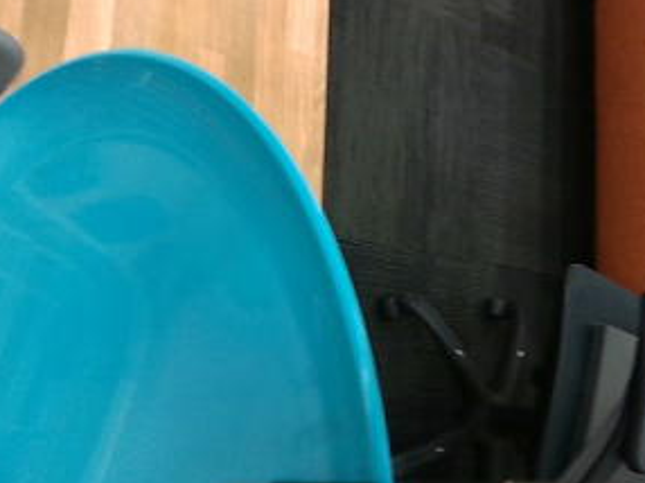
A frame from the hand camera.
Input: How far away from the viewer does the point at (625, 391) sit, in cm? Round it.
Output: Looks like 100 cm.
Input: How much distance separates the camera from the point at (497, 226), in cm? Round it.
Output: About 182 cm from the camera.
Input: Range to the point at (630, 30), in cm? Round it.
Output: Close to 179 cm.
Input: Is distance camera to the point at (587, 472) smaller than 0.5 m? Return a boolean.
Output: False
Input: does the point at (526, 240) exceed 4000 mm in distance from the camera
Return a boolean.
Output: False
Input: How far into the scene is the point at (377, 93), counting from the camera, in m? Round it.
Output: I'd say 1.61 m.
